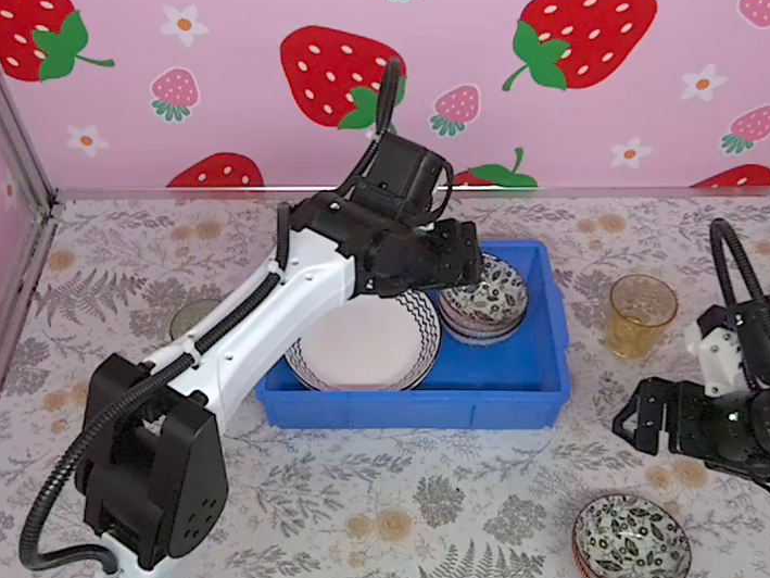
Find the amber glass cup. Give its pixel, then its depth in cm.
(631, 321), 99.1 cm
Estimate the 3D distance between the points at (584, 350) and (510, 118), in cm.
35.9
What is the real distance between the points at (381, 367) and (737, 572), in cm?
46.2
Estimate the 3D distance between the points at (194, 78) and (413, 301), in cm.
44.3
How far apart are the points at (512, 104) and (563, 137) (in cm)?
10.4
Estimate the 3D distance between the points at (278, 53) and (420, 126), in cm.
24.0
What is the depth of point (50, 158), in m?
1.223
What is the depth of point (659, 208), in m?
1.233
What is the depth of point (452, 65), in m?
1.110
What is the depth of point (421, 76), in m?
1.123
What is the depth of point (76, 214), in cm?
121.8
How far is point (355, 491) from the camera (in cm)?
93.7
